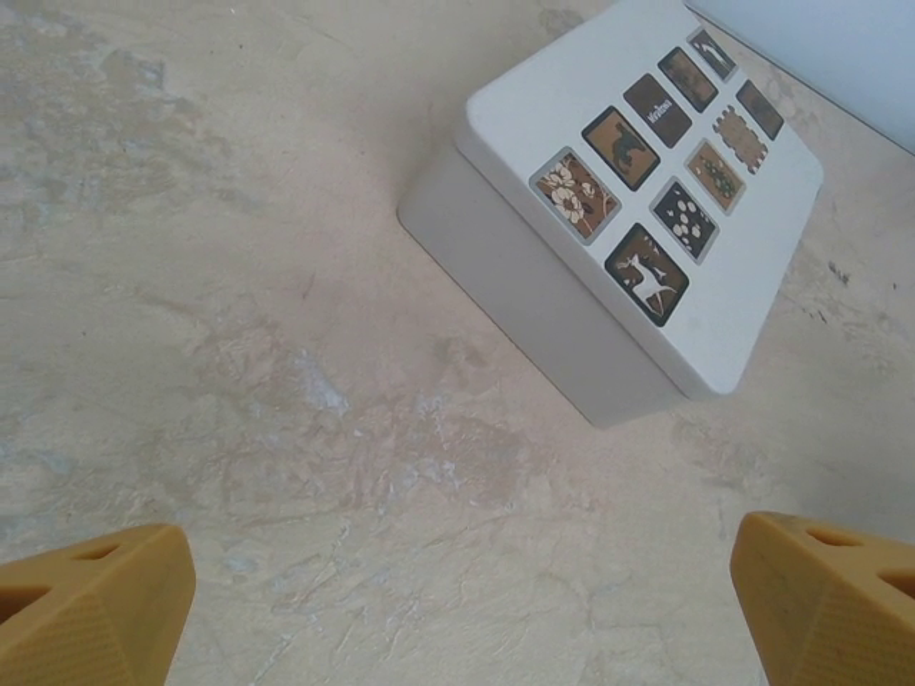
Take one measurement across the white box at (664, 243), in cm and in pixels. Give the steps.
Actual size ≈ 17.5 cm
Edges: (505, 76), (755, 339)
Apparent size = √((755 - 505)² + (339 - 76)²) = 363 px
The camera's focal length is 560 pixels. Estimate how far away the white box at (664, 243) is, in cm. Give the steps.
Depth = focal length × actual size / apparent size = 560 × 17.5 / 363 = 27.0 cm
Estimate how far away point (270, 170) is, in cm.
27.9
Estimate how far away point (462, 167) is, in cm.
25.0
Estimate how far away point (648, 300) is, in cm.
24.6
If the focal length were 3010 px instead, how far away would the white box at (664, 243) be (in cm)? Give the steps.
Depth = focal length × actual size / apparent size = 3010 × 17.5 / 363 = 145.1 cm
